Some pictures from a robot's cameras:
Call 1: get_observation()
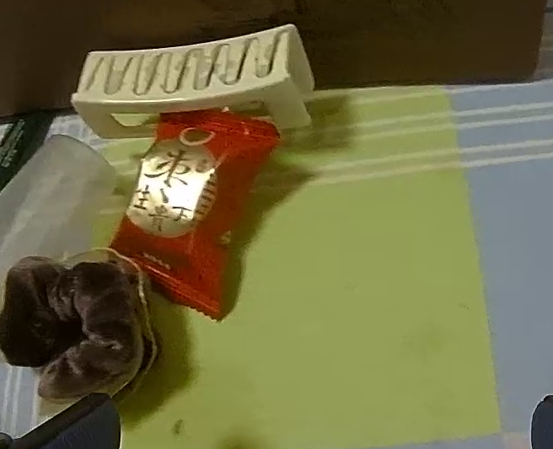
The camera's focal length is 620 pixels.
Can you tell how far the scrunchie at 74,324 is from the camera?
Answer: 7.8 inches
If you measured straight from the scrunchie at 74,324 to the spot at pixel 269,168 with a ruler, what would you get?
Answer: 3.7 inches
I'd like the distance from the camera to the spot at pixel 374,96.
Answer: 9.7 inches
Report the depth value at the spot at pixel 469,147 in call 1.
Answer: 8.9 inches
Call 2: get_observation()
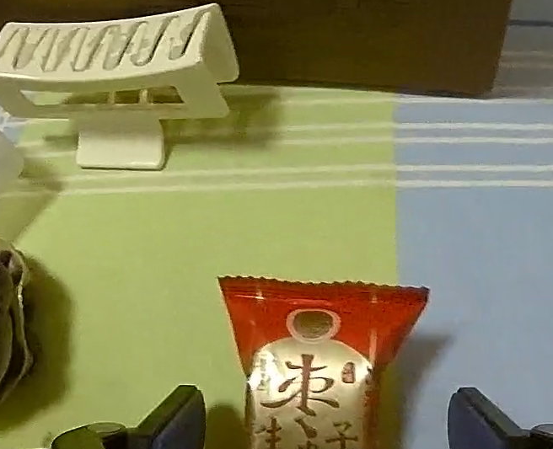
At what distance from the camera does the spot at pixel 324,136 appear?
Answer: 8.5 inches
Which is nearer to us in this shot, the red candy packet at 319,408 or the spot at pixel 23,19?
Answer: the red candy packet at 319,408
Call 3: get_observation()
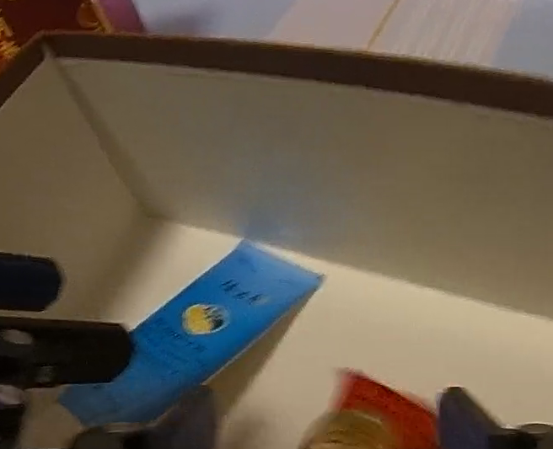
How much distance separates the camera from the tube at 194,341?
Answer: 9.3 inches
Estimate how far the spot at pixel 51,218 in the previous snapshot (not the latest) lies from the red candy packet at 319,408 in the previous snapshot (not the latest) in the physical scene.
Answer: 5.3 inches
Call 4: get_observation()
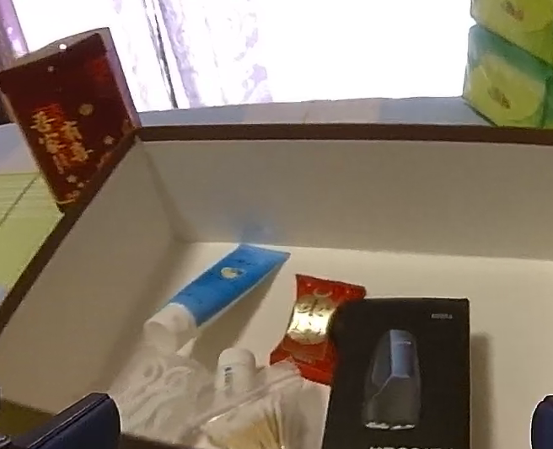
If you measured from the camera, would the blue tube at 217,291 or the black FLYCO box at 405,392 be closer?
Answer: the black FLYCO box
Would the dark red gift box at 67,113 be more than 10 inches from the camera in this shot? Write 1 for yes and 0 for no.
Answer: 1
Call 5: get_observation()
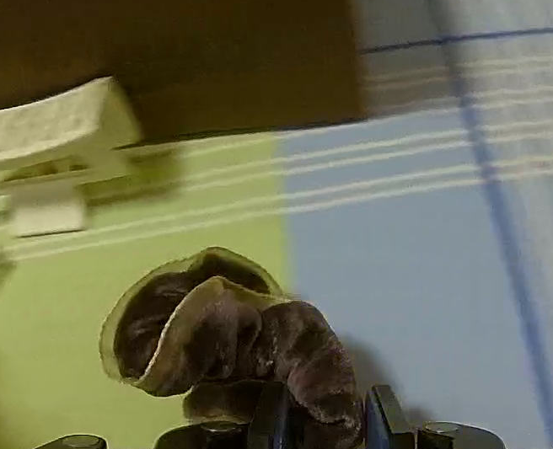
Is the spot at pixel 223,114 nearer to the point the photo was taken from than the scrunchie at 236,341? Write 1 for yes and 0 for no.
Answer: 0
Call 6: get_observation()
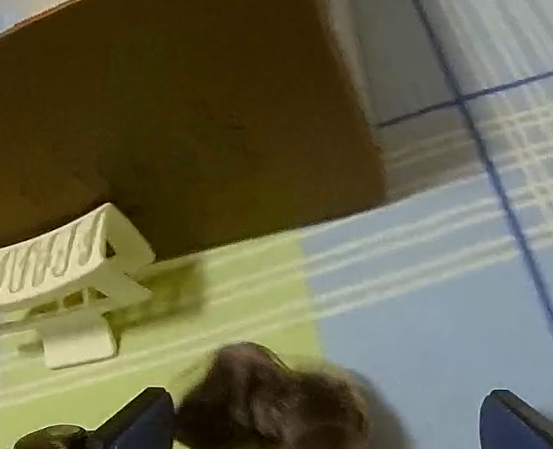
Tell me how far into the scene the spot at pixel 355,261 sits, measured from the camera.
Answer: 8.7 inches
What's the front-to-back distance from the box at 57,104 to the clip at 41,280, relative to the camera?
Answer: 1.3 inches
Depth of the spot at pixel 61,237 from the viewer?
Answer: 8.7 inches
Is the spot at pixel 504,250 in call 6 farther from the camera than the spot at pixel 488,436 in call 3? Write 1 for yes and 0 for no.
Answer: 1
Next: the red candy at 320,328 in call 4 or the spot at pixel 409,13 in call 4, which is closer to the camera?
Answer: the red candy at 320,328 in call 4
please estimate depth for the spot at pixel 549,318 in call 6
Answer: 7.2 inches
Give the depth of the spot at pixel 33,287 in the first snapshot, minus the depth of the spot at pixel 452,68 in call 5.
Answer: -2.1 inches
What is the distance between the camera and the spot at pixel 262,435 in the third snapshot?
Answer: 9.1 inches
